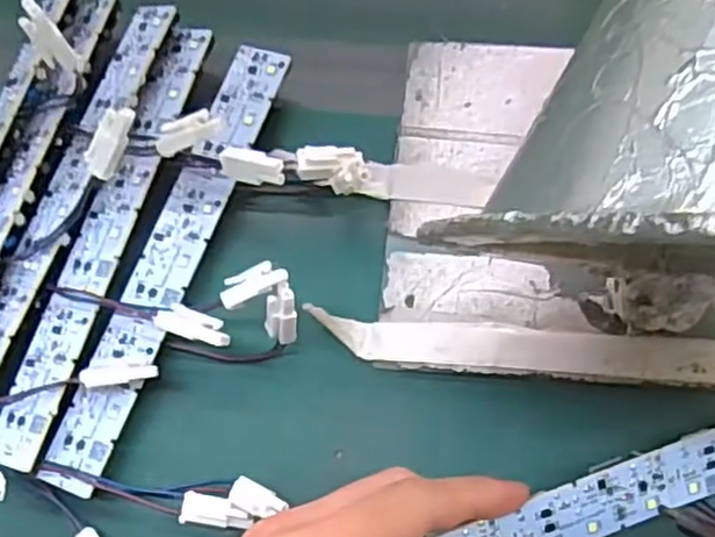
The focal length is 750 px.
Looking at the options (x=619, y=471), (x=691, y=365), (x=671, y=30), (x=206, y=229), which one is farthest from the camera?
(x=206, y=229)

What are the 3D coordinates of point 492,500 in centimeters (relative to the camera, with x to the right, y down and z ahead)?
(4.4, 7.5, 23.2)

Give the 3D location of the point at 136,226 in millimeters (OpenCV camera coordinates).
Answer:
(-86, -14, 311)

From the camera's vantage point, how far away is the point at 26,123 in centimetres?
33.3

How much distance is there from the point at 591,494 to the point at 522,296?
0.084 metres

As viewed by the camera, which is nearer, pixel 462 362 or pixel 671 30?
pixel 671 30

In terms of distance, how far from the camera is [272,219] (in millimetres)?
318

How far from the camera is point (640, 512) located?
25.1cm

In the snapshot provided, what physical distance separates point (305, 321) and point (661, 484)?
146mm

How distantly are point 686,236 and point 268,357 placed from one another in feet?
0.654

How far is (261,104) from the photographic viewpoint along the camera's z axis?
1.075 feet

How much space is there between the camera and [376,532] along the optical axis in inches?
8.33

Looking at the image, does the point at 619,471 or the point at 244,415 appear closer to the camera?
the point at 619,471

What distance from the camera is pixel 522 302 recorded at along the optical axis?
296 millimetres

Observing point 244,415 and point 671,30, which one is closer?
point 671,30

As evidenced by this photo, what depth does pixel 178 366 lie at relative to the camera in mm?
294

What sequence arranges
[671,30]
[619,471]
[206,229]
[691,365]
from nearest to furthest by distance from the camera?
1. [671,30]
2. [619,471]
3. [691,365]
4. [206,229]

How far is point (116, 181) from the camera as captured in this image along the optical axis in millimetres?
320

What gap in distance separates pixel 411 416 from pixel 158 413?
0.098 metres

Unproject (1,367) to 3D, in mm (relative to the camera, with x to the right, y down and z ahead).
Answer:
(-135, 40, 294)

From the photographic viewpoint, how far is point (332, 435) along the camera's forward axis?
0.286 meters

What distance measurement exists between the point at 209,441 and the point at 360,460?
5.9 centimetres

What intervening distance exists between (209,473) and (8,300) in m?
0.102
